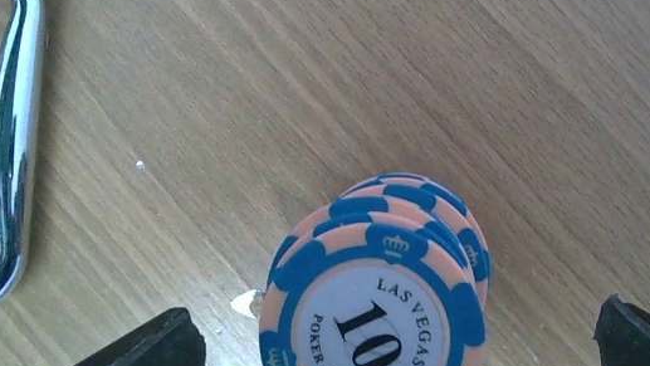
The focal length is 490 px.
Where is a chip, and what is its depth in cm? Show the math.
Pixel: (374, 332)
Edge pixels: (259, 336), (485, 336)
Span in pixels = 485 - 259 = 226 px
Real span ≈ 4.0 cm
Distance from the camera = focal length · real span / span in pixels = 490 · 4.0 / 226 = 8.7 cm
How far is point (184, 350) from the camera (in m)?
0.085
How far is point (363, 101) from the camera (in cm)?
13.7
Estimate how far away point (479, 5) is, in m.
0.136
